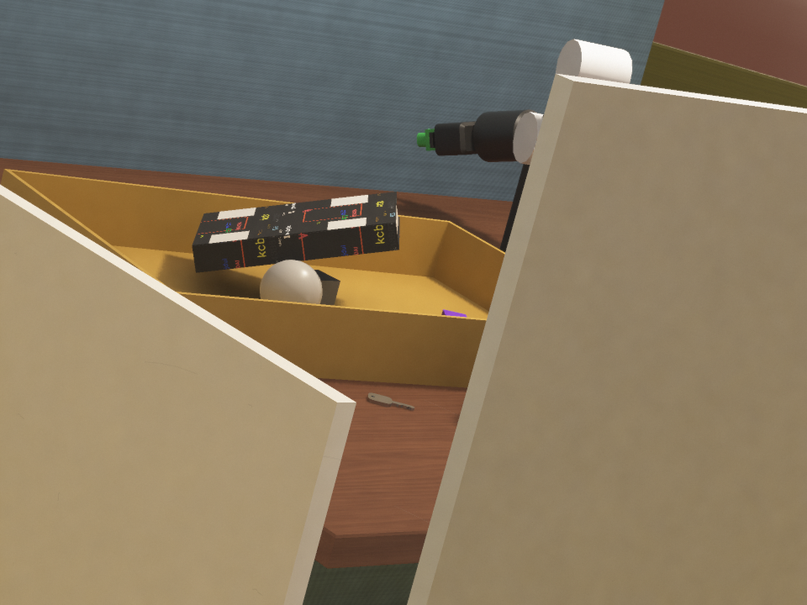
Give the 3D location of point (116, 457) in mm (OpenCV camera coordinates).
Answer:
(-252, 136, 2032)

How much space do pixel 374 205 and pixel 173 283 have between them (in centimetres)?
23.8

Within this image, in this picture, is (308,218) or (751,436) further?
(308,218)

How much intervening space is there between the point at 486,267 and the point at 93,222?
0.487m

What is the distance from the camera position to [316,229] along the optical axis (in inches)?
97.28

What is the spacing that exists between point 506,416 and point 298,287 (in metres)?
0.699

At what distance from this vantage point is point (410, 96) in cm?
327.9

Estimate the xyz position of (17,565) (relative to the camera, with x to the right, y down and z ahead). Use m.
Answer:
(-0.357, 0.244, 2.142)

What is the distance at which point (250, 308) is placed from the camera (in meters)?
2.235

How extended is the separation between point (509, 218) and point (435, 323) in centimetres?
53.0

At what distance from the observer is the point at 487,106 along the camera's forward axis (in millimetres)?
3383

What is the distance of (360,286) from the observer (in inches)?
106.52

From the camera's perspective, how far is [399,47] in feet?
10.610

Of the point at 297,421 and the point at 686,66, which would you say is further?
the point at 686,66

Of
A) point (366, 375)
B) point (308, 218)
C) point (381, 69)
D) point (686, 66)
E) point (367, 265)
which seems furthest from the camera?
point (686, 66)

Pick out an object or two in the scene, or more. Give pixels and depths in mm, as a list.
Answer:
- ball (292, 283): 2433 mm

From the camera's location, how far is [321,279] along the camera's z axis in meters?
2.518

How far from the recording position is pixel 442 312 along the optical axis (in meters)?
2.622
